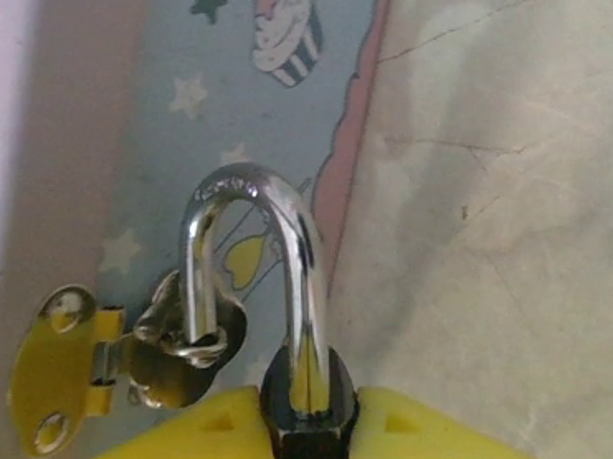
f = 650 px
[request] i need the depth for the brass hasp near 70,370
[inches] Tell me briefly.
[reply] Looks like 3.2 inches.
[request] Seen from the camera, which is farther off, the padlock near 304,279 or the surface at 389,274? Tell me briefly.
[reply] Farther: the surface at 389,274
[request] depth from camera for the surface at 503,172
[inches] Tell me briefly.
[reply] It's roughly 4.5 inches from the lens.
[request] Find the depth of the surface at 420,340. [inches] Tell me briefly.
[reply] I'd estimate 4.9 inches.
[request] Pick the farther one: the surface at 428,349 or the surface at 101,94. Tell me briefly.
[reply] Farther: the surface at 428,349
